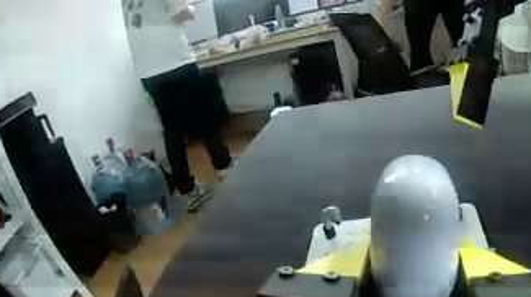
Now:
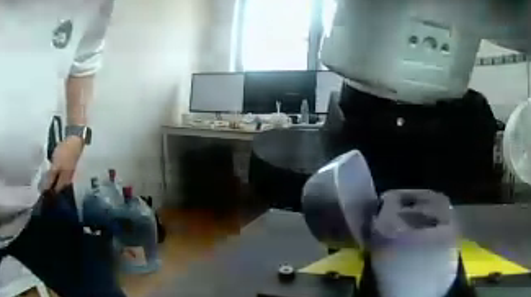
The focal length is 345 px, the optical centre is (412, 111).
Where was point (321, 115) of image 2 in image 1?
[297, 16]
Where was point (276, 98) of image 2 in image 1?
[249, 12]
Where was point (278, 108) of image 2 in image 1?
[252, 21]
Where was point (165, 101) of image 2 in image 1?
[139, 50]
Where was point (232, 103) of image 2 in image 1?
[207, 30]
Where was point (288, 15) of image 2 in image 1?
out of view
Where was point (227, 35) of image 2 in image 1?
out of view
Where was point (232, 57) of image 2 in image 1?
out of view
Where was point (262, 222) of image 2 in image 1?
[255, 146]
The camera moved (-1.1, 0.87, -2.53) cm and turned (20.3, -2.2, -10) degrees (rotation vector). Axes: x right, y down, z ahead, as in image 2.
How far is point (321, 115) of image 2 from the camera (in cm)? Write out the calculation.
Same point in image 1: (297, 16)
Lens distortion: too large to triangulate
Depth by eye ~ 250.0 cm
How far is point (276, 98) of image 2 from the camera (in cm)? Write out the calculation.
Same point in image 1: (249, 12)
Lens distortion: too large to triangulate
Depth by eye ~ 250.0 cm
